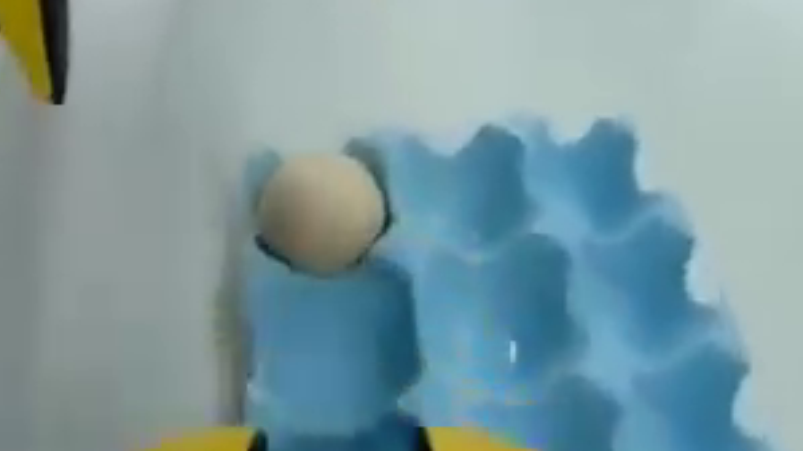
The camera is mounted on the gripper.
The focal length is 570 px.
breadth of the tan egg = 1.6 inches
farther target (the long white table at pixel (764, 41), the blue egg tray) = the long white table
